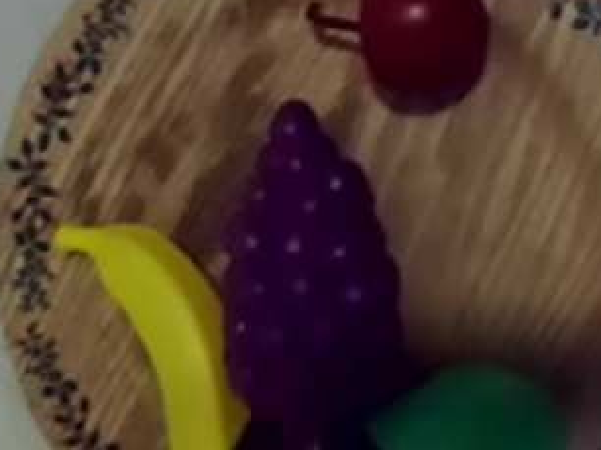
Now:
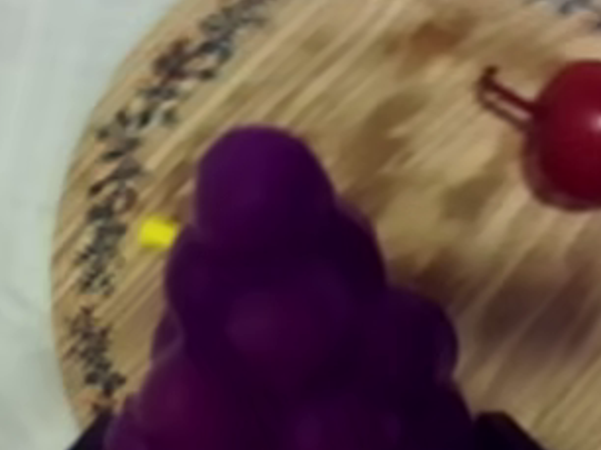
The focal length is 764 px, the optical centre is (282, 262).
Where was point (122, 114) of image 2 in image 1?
[27, 142]
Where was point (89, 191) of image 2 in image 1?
[12, 218]
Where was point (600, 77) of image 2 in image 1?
out of view
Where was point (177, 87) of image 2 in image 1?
[65, 106]
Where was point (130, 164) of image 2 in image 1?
[41, 184]
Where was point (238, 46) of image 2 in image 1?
[107, 55]
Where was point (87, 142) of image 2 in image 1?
[4, 174]
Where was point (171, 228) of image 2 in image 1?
[88, 232]
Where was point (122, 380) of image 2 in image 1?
[74, 385]
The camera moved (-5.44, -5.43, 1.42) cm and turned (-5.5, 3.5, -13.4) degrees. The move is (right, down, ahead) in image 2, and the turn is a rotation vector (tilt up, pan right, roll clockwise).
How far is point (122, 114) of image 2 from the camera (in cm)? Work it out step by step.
In image 1: (27, 142)
Lens distortion: too large to triangulate
Depth by eye ≈ 31.2 cm
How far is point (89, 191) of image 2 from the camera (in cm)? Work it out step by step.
In image 1: (12, 218)
Lens distortion: too large to triangulate
Depth by eye ≈ 32.0 cm
